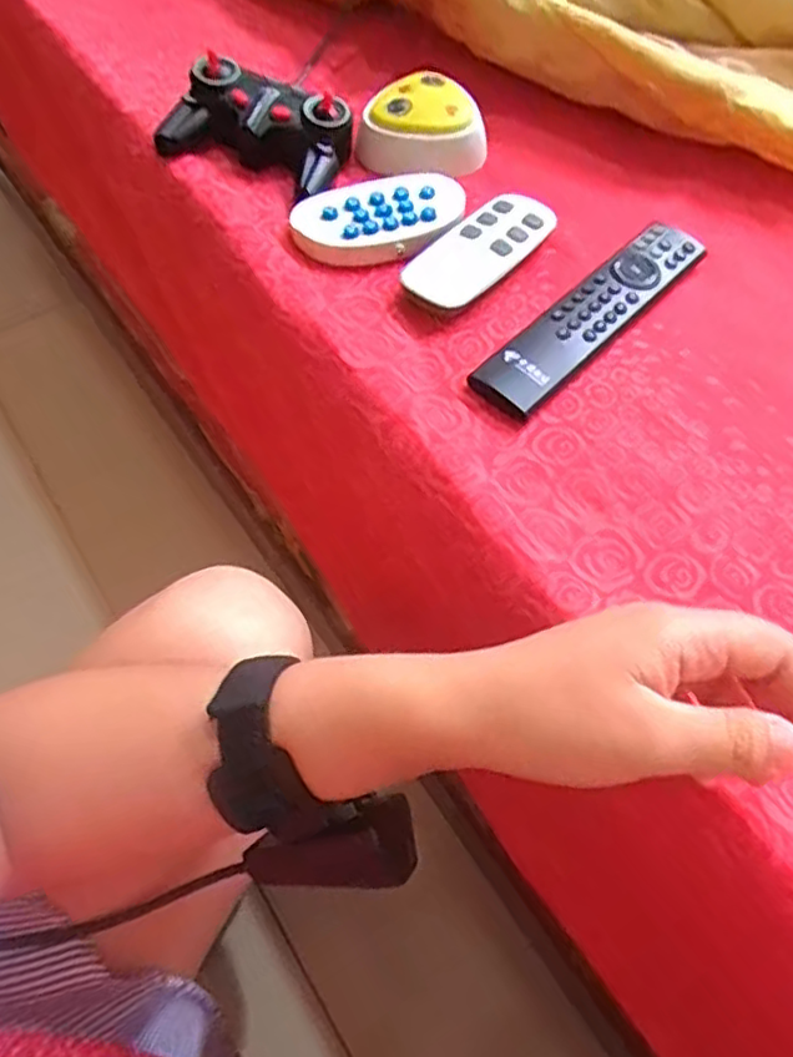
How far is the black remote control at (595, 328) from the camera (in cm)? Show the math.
Edges: (491, 403), (682, 231)
Actual span across the line of sight: about 15.4 cm
Span in pixels = sqrt((682 - 491)^2 + (403 - 231)^2) = 257 px
Focal length: about 730 px
Depth = focal length * actual span / span in pixels = 730 * 15.4 / 257 = 43.7 cm
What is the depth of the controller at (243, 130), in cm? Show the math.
Edges: (178, 101), (346, 162)
Actual span across the line of sight: about 12.4 cm
Span in pixels = sqrt((346 - 178)^2 + (162 - 101)^2) = 179 px
Depth = focal length * actual span / span in pixels = 730 * 12.4 / 179 = 50.6 cm
